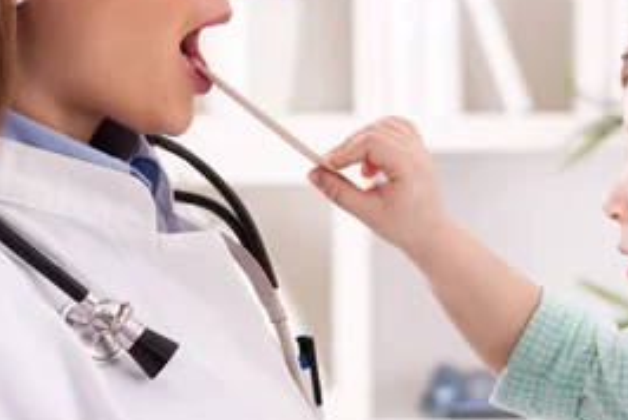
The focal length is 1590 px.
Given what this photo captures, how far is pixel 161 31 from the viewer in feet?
3.86

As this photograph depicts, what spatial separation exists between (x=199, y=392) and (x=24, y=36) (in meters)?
0.29

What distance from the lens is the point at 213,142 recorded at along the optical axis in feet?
8.75

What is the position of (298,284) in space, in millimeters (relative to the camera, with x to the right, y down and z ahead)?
(-28, 137, 2945)

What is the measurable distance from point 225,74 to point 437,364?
73cm

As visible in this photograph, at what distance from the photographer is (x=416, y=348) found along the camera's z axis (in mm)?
3030

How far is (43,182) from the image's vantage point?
3.65 ft

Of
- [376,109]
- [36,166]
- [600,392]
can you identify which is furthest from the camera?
[376,109]

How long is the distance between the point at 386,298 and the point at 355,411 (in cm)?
38

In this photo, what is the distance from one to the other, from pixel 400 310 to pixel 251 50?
65cm

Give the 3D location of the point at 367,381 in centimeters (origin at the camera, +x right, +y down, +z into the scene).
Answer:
(9, 29, 269)

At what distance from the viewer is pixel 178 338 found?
115 centimetres

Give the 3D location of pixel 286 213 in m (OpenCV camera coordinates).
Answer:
(-0.05, 0.01, 2.92)

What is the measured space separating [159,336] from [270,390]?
170 mm

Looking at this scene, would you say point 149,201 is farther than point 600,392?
No

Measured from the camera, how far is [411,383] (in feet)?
9.97

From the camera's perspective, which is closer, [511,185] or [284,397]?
[284,397]

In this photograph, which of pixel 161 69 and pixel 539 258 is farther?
pixel 539 258

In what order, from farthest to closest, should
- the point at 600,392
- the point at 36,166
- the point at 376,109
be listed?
the point at 376,109 → the point at 600,392 → the point at 36,166

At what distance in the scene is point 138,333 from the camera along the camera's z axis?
1.05 m

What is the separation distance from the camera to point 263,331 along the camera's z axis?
1282 mm

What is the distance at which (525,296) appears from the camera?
149cm

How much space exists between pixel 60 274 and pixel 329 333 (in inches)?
72.2
